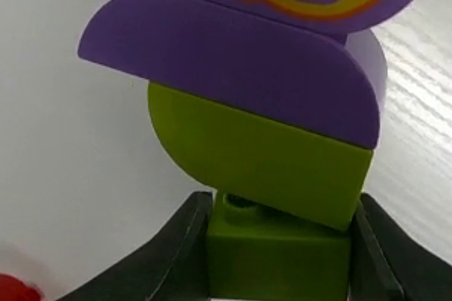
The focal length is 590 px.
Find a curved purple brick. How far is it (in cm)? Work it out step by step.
Location: (258, 65)
Endpoints: (96, 13), (378, 102)
Size in pixels = √((378 − 96)² + (102 − 13)²) = 296 px
Real size ≈ 5.8 cm
Distance = focal length × real size / size in pixels = 590 × 5.8 / 296 = 11.6 cm
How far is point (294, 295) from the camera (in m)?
0.131
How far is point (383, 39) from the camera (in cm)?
24.5
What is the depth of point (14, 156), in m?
0.261
